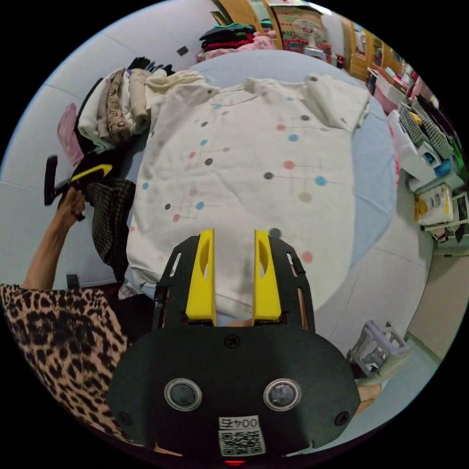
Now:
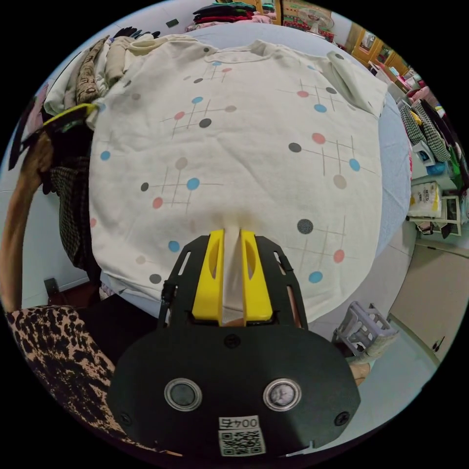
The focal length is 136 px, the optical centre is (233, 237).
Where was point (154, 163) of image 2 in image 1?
[175, 190]
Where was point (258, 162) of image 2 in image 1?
[242, 189]
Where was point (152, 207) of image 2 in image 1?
[172, 220]
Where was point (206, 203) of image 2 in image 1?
[208, 219]
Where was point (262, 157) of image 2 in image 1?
[245, 186]
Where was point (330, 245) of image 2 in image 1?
[297, 249]
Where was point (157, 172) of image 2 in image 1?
[177, 196]
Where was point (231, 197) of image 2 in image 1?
[224, 214]
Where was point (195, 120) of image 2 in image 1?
[202, 159]
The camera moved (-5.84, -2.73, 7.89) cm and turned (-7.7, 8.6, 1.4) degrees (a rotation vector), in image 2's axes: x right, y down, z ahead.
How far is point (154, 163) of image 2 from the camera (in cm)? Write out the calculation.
Match in image 1: (175, 190)
Lens distortion: too large to triangulate
Estimated depth ≈ 18.3 cm
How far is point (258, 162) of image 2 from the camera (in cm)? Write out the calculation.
Match in image 1: (242, 189)
Lens distortion: too large to triangulate
Estimated depth ≈ 17.2 cm
